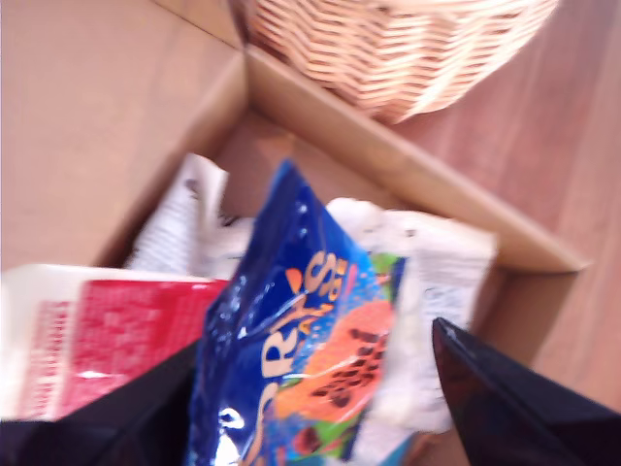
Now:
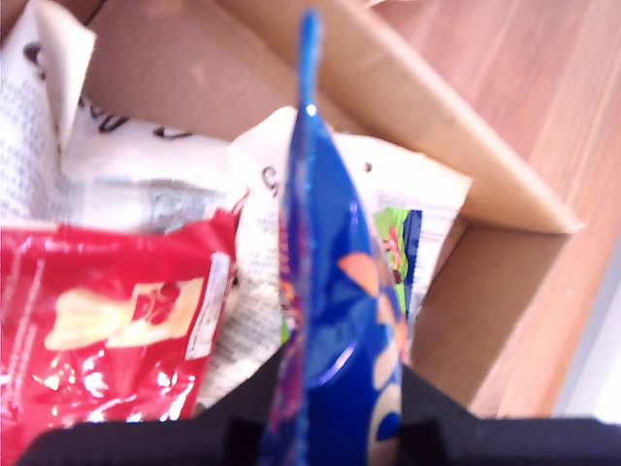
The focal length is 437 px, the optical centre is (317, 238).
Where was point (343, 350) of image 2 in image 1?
moved
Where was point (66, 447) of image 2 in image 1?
on the gripper
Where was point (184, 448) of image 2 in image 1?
on the gripper
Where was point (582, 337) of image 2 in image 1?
out of view
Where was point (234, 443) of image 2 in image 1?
on the gripper
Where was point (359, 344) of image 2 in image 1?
moved
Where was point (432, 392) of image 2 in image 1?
on the gripper
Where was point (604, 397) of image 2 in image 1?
out of view
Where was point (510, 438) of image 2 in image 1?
on the gripper
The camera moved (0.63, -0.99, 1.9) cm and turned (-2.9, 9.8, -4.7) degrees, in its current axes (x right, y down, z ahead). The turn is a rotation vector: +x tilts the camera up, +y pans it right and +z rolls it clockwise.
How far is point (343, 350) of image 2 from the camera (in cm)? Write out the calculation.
Same point in image 1: it moved, so can't triangulate
Depth by eye ≈ 7.1 cm
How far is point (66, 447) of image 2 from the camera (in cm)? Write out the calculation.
Same point in image 1: it moves with the camera, so can't triangulate
Depth by eye ≈ 5.4 cm
